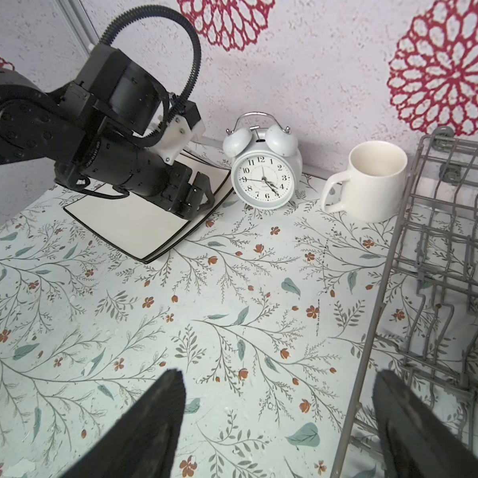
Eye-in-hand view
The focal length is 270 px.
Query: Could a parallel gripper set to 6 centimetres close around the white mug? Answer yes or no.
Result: no
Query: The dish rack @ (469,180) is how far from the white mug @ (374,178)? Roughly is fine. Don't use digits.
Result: eighteen centimetres
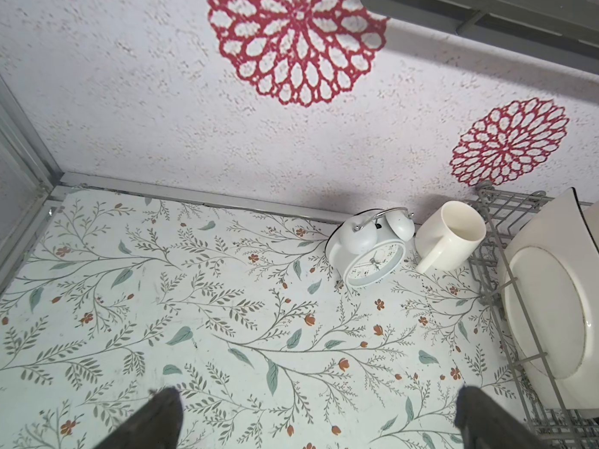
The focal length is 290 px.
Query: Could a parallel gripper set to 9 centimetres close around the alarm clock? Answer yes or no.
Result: no
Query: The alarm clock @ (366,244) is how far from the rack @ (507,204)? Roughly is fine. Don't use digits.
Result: thirty-five centimetres
